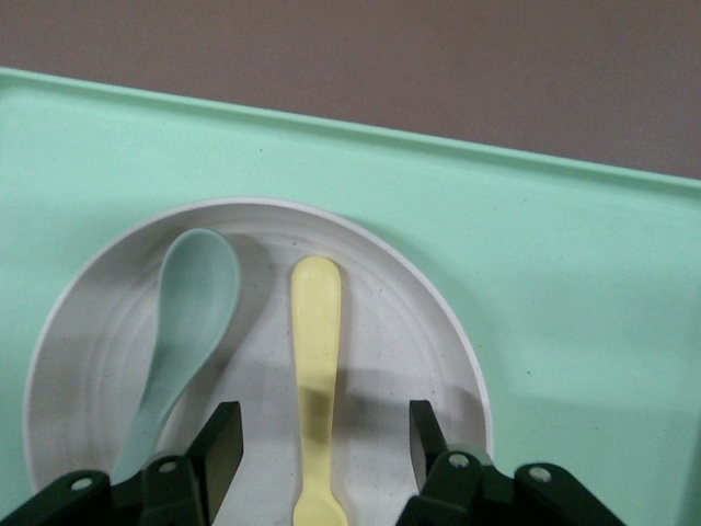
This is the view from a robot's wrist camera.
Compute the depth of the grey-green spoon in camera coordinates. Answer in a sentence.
By my estimate, the grey-green spoon is 7.3 in from the camera.
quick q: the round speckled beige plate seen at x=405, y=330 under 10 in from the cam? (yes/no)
yes
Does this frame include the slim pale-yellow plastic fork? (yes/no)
yes
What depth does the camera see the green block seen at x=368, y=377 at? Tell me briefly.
I can't find the green block in this picture.
